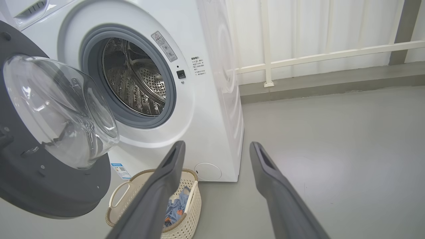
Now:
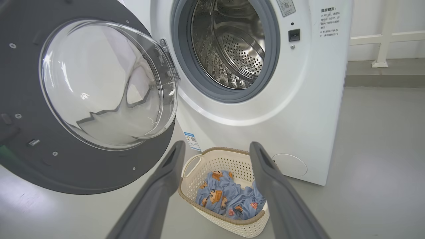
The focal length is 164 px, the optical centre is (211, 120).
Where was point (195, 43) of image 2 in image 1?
[110, 80]
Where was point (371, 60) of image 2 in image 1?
[264, 82]
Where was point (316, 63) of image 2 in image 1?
[199, 92]
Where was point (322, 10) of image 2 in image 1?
[191, 58]
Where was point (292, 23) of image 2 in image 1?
[177, 66]
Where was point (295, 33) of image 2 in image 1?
[181, 73]
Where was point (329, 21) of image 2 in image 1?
[198, 65]
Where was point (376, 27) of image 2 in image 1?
[261, 58]
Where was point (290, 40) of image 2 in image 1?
[179, 77]
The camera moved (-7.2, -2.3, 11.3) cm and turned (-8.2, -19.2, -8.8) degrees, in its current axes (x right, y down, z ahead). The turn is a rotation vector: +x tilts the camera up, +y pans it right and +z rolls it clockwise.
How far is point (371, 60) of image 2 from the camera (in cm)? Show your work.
Same point in image 1: (264, 82)
Lens distortion: too large to triangulate
Depth ≈ 91.4 cm
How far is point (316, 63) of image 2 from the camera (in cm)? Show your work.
Same point in image 1: (199, 92)
Lens distortion: small
With the camera's turn undone = (199, 92) rotated by (8.2, 19.2, 8.8) degrees = (262, 68)
Shift in x = 262 − 316 = -54 px
Pixels from centre = 262 − 211 = 51 px
Depth = (focal length × move right − pixels from centre × move ahead) ÷ shift = (164 × (-7.2) − 51 × 11.3) ÷ (-54) = (-1180.8 − 576.3) ÷ (-54) = -1757.1 ÷ (-54) = 32.5 cm
